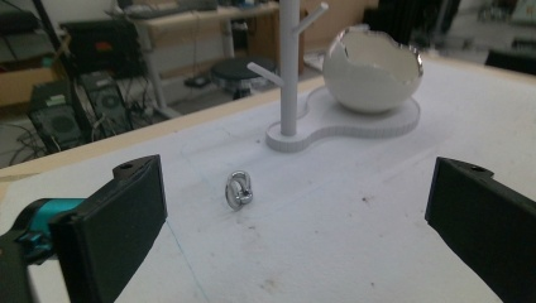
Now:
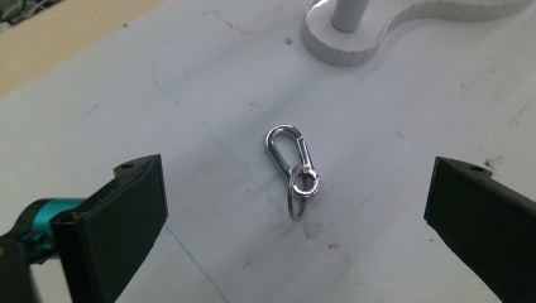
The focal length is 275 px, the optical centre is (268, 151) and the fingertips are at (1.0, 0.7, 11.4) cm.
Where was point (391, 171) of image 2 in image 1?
[299, 197]
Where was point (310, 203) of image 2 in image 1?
[245, 206]
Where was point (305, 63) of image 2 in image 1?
[264, 150]
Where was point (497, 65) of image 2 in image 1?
[381, 156]
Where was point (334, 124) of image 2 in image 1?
[271, 174]
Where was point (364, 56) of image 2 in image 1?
[296, 146]
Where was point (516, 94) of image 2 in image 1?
[390, 169]
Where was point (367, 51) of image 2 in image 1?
[296, 142]
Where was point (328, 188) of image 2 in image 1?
[258, 201]
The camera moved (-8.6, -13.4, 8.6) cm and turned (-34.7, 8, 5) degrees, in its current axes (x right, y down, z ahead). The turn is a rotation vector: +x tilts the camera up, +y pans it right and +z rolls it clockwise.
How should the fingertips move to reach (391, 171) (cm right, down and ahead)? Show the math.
In image 1: (299, 197)
Lens distortion: small
Without the rotation = (299, 197) rotated by (34.7, -8, -5) degrees = (257, 20)
Disparity in y = 20 - 171 = -151 px
Pixels from centre = 20 - 151 = -131 px
Depth = (focal length * move down - pixels from centre * move ahead) / disparity = (275 * (-13.4) - (-131) * 8.6) / (-151) = (-3685 - (-1126.6)) / (-151) = -2558.4 / (-151) = 16.9 cm
Right of the camera = (x - centre x) * depth / focal length = (391 - 268) * 16.9 / 275 = 7.6 cm
Down from the camera = (y - centre y) * depth / focal length = (171 - 151) * 16.9 / 275 = 1.2 cm
From the fingertips = (right, down, depth) - fingertips = (7.6, 1.2, 16.9) - (1.0, 0.7, 11.4) = (6.6, 0.5, 5.5) cm
Between the fingers? no
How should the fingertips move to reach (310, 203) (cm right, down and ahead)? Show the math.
In image 1: (245, 206)
Lens distortion: small
Without the rotation = (245, 206) rotated by (34.7, -8, -5) degrees = (199, 35)
Disparity in y = 35 - 203 = -168 px
Pixels from centre = 35 - 151 = -116 px
Depth = (focal length * move down - pixels from centre * move ahead) / disparity = (275 * (-13.4) - (-116) * 8.6) / (-168) = (-3685 - (-997.6)) / (-168) = -2687.4 / (-168) = 16.0 cm
Right of the camera = (x - centre x) * depth / focal length = (310 - 268) * 16.0 / 275 = 2.4 cm
Down from the camera = (y - centre y) * depth / focal length = (203 - 151) * 16.0 / 275 = 3.0 cm
From the fingertips = (right, down, depth) - fingertips = (2.4, 3.0, 16.0) - (1.0, 0.7, 11.4) = (1.4, 2.3, 4.6) cm
Between the fingers? no
